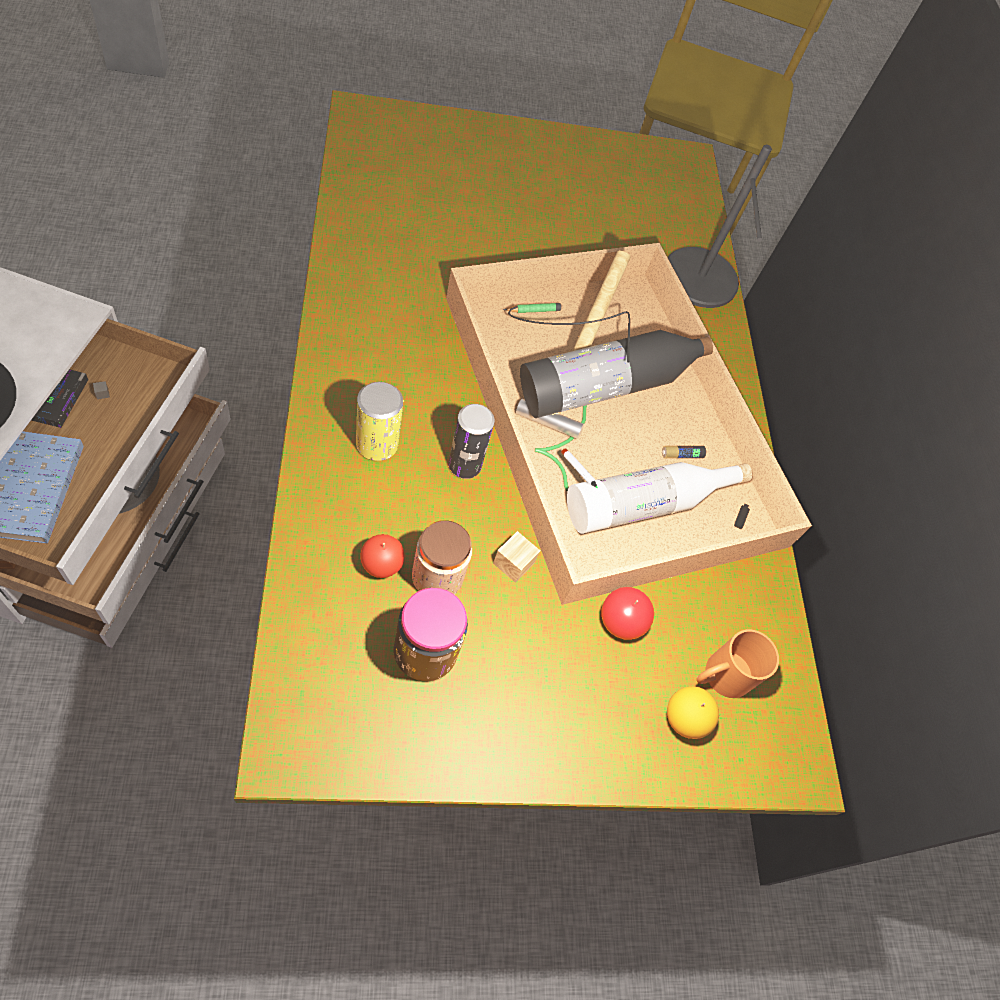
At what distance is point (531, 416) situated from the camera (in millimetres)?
1386

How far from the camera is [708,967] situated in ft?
6.116

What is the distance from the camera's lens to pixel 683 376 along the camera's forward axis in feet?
4.949

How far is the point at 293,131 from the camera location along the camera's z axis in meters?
2.945

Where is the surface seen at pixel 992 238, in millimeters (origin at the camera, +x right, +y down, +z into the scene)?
(788, -419, 1365)

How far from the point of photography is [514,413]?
1.408 m

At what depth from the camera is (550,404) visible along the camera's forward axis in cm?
131.2

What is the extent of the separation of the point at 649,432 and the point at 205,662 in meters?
1.210

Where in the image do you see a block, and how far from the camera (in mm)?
[516,556], 1231 mm

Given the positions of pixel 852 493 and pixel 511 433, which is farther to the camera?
pixel 852 493

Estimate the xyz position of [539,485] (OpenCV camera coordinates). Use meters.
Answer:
(0.058, -0.021, 1.261)

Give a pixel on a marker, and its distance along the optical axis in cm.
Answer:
[579,468], 129.4 cm

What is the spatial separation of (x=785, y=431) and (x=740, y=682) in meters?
0.992

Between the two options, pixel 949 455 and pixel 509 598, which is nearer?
pixel 509 598

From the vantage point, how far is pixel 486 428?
48.19 inches

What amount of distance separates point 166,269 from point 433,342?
1477 mm

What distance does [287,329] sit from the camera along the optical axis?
2.524 m

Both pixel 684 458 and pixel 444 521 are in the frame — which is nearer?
pixel 444 521

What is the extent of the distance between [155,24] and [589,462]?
2438 mm
